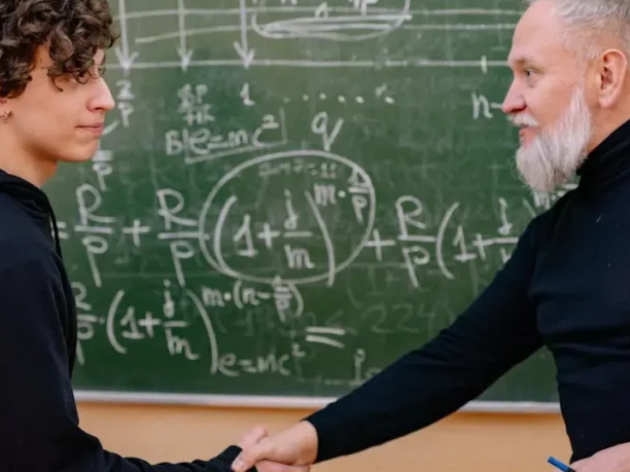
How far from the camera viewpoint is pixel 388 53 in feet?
8.49

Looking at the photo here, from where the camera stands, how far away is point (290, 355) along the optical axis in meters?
2.66

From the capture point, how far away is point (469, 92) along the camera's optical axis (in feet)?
8.48

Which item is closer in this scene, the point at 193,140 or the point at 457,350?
the point at 457,350

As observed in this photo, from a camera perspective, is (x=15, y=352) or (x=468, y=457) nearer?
(x=15, y=352)

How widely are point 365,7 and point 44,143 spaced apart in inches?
50.5

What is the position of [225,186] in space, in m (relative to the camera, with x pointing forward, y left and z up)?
(2.64, 0.25, 0.14)

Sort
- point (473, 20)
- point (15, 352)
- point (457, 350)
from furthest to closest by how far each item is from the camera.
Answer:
point (473, 20), point (457, 350), point (15, 352)

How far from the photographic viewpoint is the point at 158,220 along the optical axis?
267cm

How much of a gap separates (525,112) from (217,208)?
1.06 m

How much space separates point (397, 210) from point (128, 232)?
29.7 inches

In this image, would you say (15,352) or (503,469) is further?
(503,469)

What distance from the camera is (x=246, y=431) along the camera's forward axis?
8.84 feet

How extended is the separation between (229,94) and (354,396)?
3.22ft

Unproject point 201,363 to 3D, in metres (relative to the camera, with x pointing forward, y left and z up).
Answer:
(2.68, 0.32, -0.36)

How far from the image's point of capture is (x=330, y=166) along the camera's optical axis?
2609mm

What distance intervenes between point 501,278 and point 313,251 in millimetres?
732

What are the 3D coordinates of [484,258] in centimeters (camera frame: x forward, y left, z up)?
(260, -46, -6)

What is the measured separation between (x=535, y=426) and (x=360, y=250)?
68cm

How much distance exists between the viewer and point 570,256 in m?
1.75

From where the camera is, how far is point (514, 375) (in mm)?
2624

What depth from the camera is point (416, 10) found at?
258cm

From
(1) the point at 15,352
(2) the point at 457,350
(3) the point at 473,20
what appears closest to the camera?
(1) the point at 15,352
